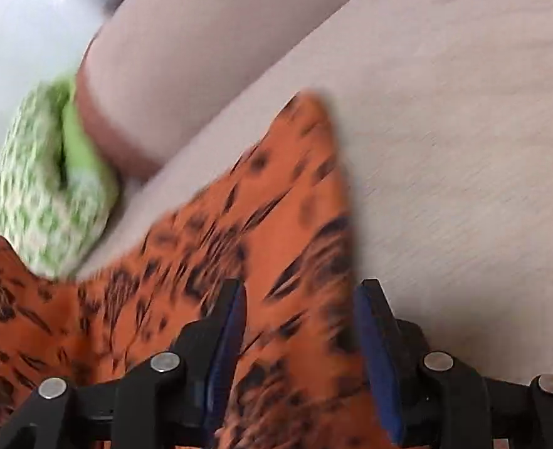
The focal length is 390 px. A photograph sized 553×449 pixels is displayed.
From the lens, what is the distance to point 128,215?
0.553 metres

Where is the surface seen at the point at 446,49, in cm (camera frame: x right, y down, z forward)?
(11.7, -11.9, 22.8)

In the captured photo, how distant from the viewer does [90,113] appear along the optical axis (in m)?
0.559

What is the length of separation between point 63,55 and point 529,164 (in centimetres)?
90.5

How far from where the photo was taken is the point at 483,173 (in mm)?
172

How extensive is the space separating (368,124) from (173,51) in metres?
0.336

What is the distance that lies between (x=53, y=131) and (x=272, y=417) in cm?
63.7

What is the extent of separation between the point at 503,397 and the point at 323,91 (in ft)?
0.978

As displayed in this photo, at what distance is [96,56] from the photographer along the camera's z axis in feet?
1.741

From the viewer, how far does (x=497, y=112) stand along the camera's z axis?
0.178 meters

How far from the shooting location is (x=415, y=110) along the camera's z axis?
22.7cm

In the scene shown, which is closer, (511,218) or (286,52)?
(511,218)

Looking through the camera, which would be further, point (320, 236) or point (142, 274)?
point (142, 274)

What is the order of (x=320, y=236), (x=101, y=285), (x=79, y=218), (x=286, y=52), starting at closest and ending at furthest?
(x=320, y=236) → (x=101, y=285) → (x=286, y=52) → (x=79, y=218)

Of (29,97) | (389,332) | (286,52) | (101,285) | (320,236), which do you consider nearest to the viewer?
(389,332)

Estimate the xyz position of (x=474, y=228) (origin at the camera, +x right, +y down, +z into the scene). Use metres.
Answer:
(0.092, 0.003, 0.163)

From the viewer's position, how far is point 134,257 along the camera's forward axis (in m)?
0.377

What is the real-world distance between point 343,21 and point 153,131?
0.317m

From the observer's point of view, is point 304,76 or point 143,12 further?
point 143,12

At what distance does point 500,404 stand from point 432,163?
0.159 m

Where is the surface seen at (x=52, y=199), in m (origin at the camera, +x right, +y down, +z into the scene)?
(-0.330, -0.030, 0.504)

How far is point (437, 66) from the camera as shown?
22.9 centimetres

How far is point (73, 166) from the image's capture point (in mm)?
559
